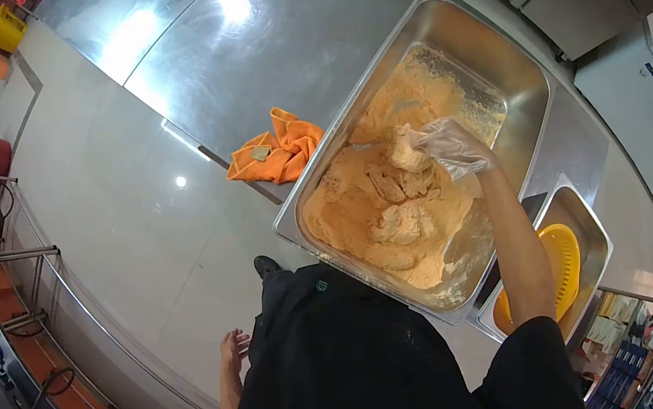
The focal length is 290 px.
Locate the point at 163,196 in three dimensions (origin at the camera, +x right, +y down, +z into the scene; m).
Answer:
(-0.833, -0.046, 1.319)

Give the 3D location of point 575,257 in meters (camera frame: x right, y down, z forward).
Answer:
(0.509, 0.104, 0.426)

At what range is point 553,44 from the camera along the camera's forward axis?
1299mm

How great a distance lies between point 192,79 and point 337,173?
1.316 feet

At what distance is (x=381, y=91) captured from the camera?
54.2cm

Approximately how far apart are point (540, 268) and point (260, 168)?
48.0 centimetres

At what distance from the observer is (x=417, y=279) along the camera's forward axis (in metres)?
0.518

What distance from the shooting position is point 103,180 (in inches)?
53.25

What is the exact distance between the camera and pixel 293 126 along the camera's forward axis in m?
0.524

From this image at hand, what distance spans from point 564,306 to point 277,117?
2.352 feet

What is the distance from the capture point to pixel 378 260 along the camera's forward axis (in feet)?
1.697

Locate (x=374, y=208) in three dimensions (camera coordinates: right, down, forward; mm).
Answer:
(88, 8, 534)

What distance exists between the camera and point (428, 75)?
1.818 ft

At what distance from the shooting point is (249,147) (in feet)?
1.762

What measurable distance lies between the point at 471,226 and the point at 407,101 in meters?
0.277

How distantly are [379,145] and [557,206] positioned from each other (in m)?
0.391

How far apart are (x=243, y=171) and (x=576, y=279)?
730 mm

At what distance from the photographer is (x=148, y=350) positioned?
1.313m
